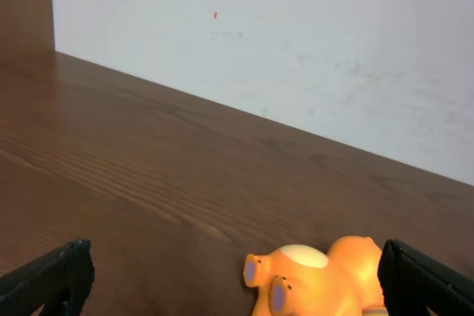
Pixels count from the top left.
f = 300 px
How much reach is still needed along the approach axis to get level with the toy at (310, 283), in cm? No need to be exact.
I'd say 8 cm.

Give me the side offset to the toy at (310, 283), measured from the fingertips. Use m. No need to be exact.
0.06 m to the right, more or less.

